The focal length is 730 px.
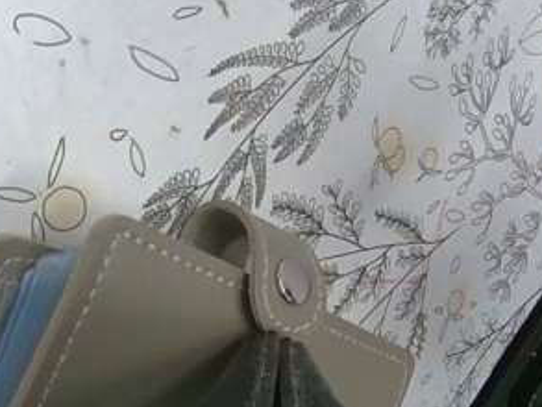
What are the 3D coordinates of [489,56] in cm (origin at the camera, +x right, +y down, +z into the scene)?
(7.0, -4.7, 23.5)

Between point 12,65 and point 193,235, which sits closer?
point 12,65

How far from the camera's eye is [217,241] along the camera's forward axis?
0.157m

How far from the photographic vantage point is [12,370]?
0.431 ft

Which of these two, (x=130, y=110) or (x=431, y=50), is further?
(x=431, y=50)

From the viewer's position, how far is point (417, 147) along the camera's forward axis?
0.217 m

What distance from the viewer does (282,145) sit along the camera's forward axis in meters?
0.181

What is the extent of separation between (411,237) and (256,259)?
0.093m

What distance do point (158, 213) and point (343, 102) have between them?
6.2 centimetres

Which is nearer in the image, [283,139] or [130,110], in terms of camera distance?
[130,110]

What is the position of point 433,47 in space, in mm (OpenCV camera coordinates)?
(47, -45, 214)

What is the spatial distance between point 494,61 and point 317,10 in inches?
3.25

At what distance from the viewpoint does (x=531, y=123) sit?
0.851 ft

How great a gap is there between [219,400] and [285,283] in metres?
0.046

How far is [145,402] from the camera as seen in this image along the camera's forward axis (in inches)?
5.04

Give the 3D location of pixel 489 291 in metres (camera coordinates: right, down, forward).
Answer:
(0.079, 0.032, 0.260)

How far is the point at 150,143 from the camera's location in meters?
0.155

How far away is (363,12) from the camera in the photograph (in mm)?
192

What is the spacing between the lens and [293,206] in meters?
0.187

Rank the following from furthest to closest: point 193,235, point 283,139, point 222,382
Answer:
point 283,139, point 193,235, point 222,382

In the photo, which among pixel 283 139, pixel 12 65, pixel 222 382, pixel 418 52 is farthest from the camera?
pixel 418 52

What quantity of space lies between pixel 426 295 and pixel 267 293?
10.6 centimetres

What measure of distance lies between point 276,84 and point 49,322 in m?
0.079
